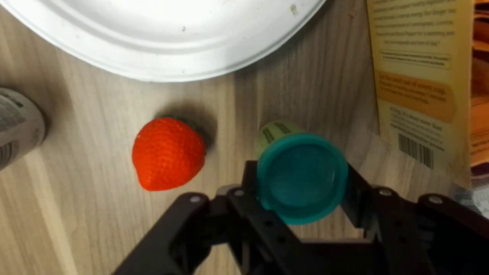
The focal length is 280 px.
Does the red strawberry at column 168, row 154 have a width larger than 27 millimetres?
yes
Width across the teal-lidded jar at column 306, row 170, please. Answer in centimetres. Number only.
4.8
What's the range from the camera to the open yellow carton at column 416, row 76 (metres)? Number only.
0.150
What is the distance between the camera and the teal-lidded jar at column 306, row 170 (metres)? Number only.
0.150
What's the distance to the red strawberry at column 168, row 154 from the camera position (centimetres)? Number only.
16.0
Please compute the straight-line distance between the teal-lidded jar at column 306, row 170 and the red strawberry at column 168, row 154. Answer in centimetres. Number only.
7.8
